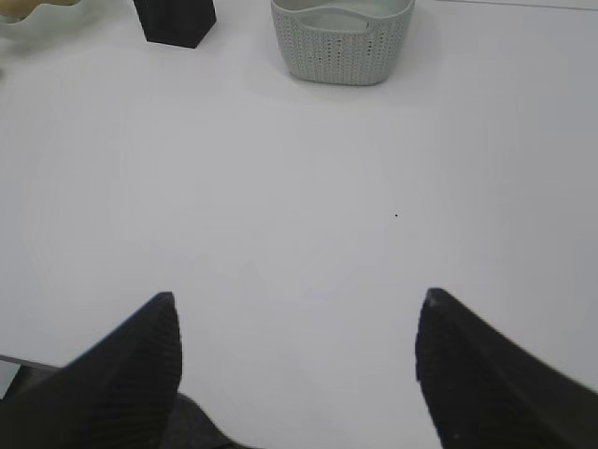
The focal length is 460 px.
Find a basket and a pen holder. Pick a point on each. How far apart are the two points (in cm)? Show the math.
Basket: at (342, 37), depth ≈ 46.8 cm
Pen holder: at (175, 18), depth ≈ 56.5 cm
Difference across the image ≈ 20.5 cm
Depth difference = 56.5 - 46.8 = 9.7 cm
Straight-line distance = √(difference across the image² + depth difference²) = √(20.5² + 9.7²) = 22.7 cm
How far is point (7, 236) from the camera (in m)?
0.407
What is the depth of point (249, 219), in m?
0.408
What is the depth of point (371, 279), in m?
0.366
